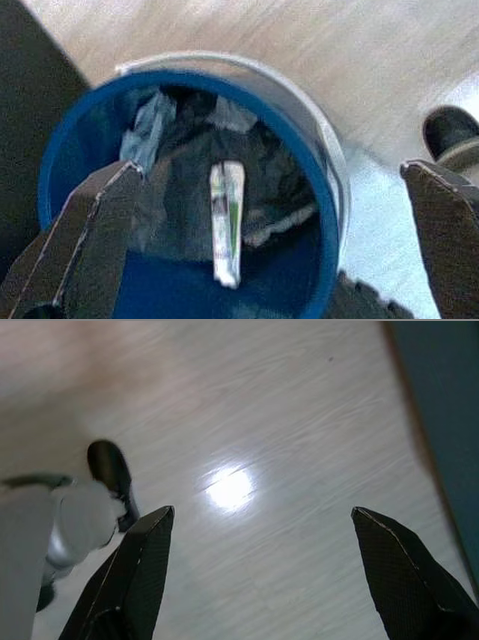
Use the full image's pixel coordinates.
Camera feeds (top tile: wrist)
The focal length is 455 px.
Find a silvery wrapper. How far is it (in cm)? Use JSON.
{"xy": [226, 221], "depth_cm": 54.5}
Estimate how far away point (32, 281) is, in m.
0.069
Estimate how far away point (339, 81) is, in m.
0.623
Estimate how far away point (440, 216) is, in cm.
9.5
